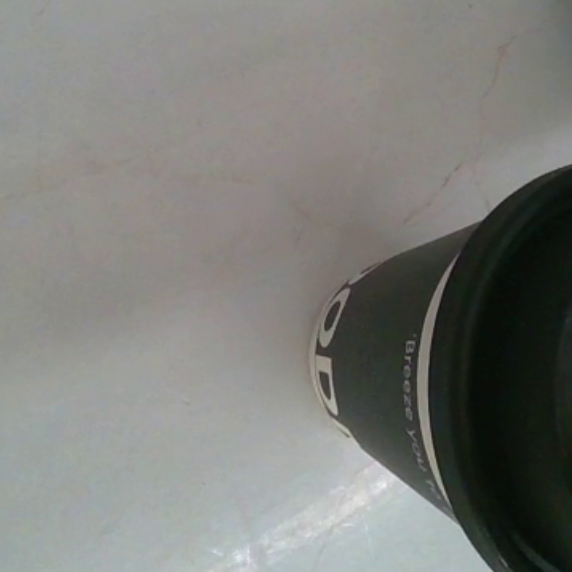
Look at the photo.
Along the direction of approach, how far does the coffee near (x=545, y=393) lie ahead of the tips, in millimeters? 8
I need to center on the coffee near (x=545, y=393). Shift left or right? right
